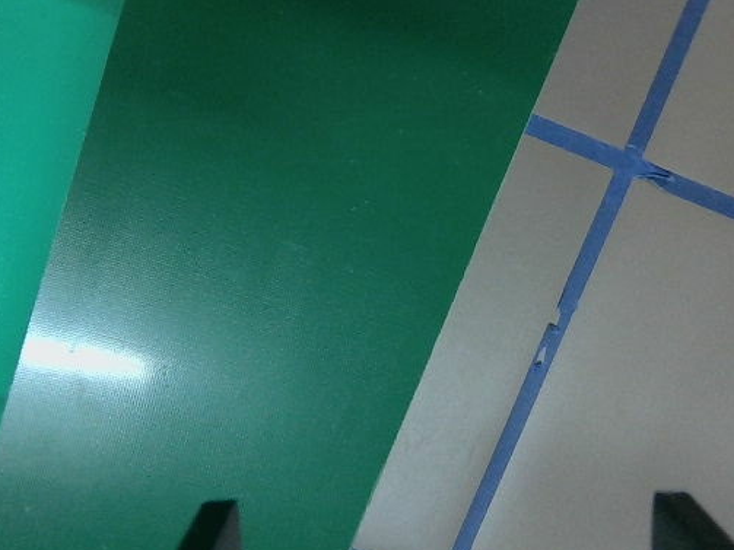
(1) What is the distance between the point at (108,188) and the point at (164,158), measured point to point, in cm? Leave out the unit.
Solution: 2.3
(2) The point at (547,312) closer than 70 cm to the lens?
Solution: yes
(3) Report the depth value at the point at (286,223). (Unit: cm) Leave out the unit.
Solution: 25.4
